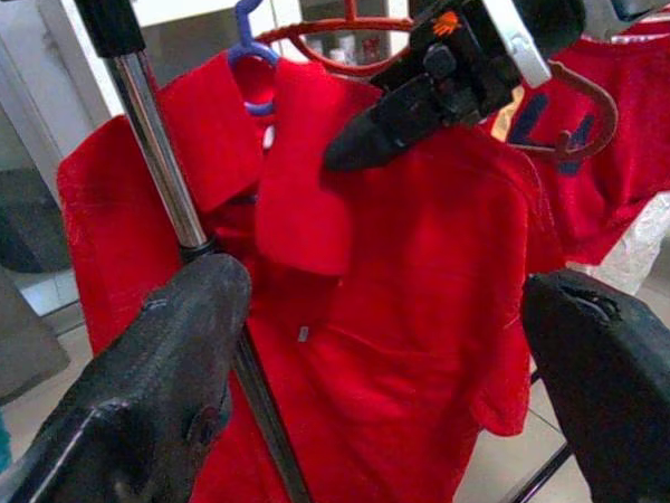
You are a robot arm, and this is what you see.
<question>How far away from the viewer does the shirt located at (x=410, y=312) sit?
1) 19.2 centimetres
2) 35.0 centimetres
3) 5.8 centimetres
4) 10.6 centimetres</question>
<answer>2) 35.0 centimetres</answer>
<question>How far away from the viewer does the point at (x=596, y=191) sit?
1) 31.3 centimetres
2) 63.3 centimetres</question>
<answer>2) 63.3 centimetres</answer>
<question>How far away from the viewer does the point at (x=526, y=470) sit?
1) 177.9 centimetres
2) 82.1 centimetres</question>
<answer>2) 82.1 centimetres</answer>
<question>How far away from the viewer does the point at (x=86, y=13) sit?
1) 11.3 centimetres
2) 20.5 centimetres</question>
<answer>2) 20.5 centimetres</answer>
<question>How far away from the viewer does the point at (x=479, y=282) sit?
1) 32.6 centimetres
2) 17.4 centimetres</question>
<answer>1) 32.6 centimetres</answer>
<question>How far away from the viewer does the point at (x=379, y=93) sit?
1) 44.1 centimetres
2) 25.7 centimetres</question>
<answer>2) 25.7 centimetres</answer>
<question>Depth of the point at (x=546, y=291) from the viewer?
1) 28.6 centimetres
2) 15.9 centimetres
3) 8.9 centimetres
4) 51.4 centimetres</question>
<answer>3) 8.9 centimetres</answer>
